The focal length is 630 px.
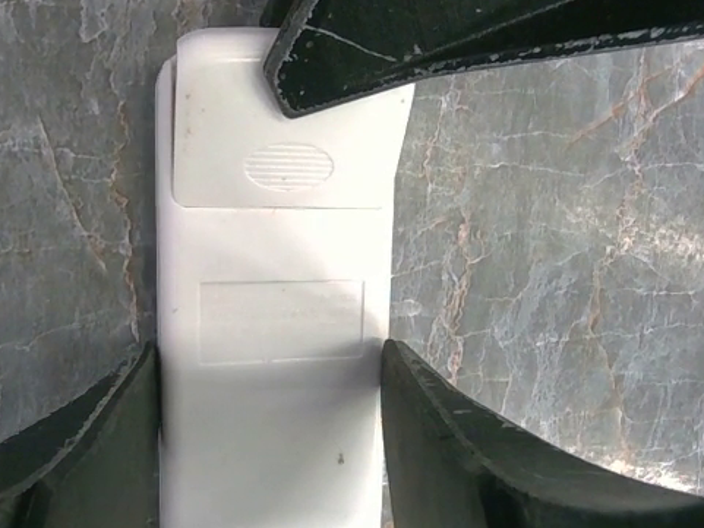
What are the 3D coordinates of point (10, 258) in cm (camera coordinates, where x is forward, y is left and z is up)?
(13.3, 7.6, 0.1)

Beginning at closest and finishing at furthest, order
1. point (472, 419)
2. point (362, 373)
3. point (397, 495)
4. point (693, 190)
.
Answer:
point (472, 419) → point (397, 495) → point (362, 373) → point (693, 190)

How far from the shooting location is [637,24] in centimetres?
10.7

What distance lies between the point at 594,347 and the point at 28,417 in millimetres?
159

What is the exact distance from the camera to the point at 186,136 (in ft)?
0.419

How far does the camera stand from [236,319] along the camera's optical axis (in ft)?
0.444

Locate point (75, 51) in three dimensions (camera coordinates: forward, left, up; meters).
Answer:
(0.134, 0.061, 0.047)

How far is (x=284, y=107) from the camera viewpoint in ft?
0.413

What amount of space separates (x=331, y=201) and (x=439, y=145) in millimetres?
45

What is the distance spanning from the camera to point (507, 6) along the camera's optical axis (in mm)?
110

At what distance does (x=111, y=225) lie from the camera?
5.55 inches

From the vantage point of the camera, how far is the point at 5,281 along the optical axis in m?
0.133

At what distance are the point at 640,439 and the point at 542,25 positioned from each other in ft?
0.488

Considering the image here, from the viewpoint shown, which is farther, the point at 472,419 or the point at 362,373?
the point at 362,373

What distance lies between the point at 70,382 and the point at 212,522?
4.6 centimetres

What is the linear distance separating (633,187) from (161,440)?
0.492ft

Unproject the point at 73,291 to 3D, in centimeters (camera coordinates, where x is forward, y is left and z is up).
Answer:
(13.9, 6.4, -0.6)

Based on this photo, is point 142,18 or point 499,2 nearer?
point 499,2

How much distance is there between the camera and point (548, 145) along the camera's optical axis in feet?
0.598

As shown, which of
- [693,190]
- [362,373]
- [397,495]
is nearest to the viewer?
[397,495]

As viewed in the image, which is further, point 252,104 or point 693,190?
point 693,190

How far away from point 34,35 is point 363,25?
0.074 m

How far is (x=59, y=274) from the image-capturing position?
138mm
